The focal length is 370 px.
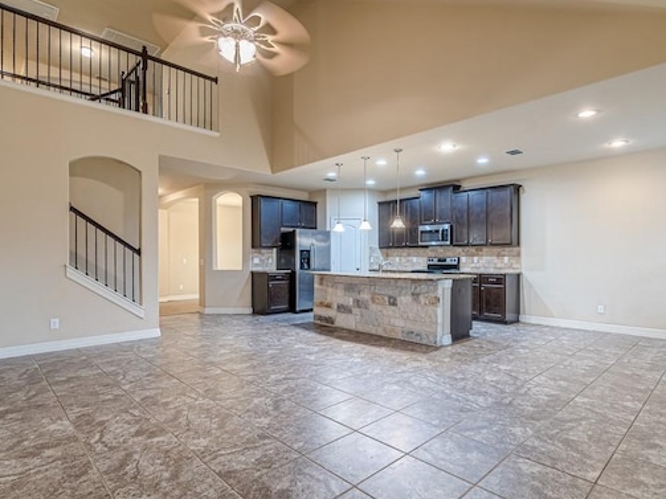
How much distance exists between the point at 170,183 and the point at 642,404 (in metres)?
8.79

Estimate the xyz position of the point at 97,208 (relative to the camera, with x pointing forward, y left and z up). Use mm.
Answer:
(6166, 3672, 637)

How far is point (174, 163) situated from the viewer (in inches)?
261

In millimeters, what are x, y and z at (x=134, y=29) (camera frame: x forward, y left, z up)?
(7109, 3553, 3973)

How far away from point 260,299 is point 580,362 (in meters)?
6.09

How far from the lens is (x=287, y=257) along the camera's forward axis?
28.0 ft

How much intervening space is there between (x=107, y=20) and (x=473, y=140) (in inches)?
259

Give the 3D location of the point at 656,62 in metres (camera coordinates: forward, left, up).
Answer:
(2.87, -2.69, 1.55)

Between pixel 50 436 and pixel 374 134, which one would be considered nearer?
pixel 50 436

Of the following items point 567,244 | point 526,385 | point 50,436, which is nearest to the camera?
point 50,436

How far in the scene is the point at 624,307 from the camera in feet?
17.7

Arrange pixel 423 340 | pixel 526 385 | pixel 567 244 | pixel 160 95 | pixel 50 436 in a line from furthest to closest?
pixel 160 95 > pixel 567 244 > pixel 423 340 > pixel 526 385 > pixel 50 436

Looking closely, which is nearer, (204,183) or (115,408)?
(115,408)

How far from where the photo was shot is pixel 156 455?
7.63ft

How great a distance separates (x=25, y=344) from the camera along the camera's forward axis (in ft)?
16.1

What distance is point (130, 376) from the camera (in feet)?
12.9

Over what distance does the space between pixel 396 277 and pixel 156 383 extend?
122 inches

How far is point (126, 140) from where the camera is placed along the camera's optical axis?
5.75 meters

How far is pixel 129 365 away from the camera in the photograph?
4326 mm

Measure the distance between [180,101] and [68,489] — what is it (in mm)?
7235

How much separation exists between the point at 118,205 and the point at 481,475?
6.43 meters

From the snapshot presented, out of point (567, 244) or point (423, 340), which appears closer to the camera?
point (423, 340)

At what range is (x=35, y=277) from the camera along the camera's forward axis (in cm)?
499
